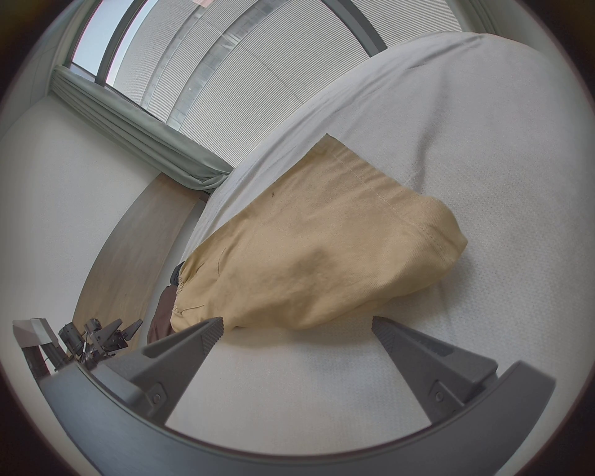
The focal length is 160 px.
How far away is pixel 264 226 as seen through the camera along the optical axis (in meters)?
0.216

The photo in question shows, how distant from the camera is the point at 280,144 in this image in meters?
0.483

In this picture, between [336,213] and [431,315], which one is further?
[336,213]

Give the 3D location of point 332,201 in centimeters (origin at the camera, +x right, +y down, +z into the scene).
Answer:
(3.4, -3.6, 15.3)

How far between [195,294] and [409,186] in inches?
13.35

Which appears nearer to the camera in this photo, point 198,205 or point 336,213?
point 336,213

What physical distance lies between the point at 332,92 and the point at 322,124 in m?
0.340

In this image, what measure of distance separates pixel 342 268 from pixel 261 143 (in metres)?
1.032

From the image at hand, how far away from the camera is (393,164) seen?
0.449 ft

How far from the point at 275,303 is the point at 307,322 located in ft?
0.093

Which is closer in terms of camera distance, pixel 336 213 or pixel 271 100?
pixel 336 213

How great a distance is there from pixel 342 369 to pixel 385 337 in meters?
0.043

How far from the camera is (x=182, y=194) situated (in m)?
1.068

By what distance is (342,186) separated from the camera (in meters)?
0.156

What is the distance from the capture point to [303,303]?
4.14 inches

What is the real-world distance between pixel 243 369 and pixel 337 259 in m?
0.170

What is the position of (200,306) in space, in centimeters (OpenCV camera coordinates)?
(-15.7, 11.1, 22.7)

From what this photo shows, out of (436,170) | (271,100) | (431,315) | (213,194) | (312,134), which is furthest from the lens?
(213,194)

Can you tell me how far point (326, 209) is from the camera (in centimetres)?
14.8

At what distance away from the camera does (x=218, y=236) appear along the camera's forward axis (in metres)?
0.326

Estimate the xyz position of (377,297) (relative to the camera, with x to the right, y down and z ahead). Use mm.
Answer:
(43, 31, 78)

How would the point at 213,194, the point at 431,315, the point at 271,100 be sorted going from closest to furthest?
the point at 431,315
the point at 271,100
the point at 213,194

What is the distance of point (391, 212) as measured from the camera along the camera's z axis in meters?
0.104
